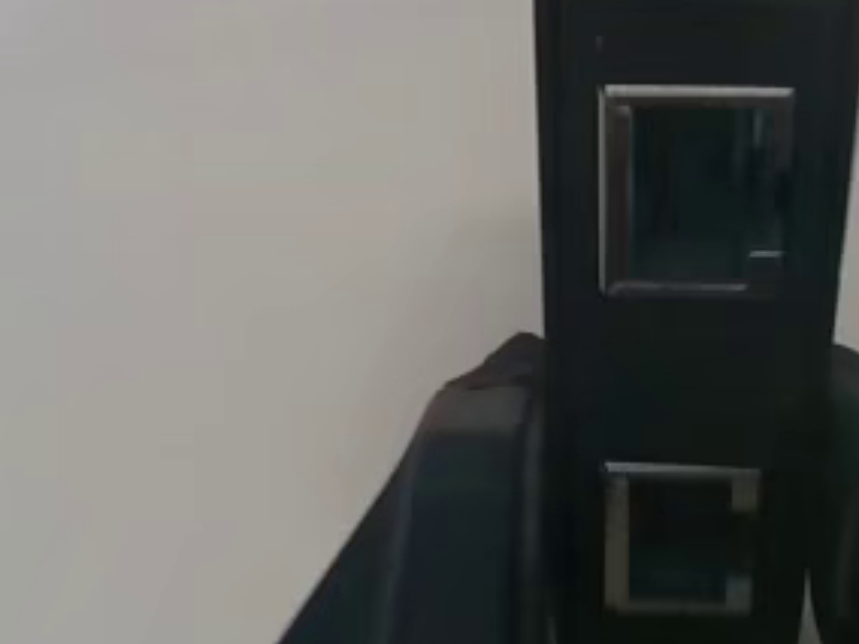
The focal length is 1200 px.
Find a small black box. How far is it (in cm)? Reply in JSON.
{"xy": [700, 309], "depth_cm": 8.0}
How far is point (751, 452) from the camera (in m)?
0.08
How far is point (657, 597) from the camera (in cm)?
8.9
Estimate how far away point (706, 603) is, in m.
0.09
